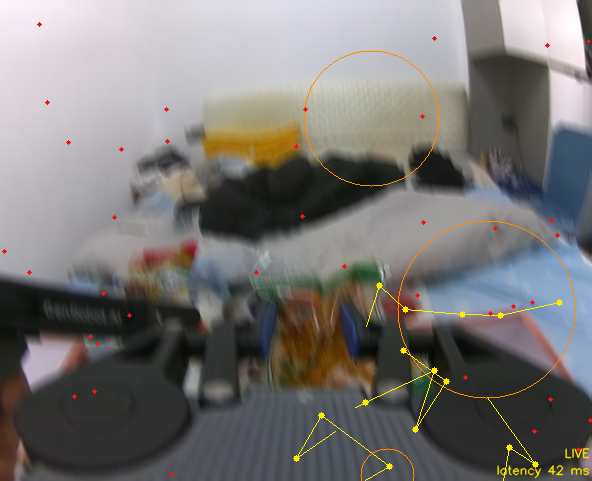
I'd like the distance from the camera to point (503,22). Approx. 0.975 m.
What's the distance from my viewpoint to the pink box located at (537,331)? Approx. 0.314 m.
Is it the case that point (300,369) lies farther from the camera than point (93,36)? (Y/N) N.
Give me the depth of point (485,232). Approx. 0.639 m.
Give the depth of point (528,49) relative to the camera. Approx. 1.010 m.
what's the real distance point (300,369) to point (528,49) Approx. 1.928 m.
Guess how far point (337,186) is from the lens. Approx. 0.868 m.
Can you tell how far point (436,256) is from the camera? Approx. 0.614 m.
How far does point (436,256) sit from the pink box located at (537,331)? Approx. 0.319 m.
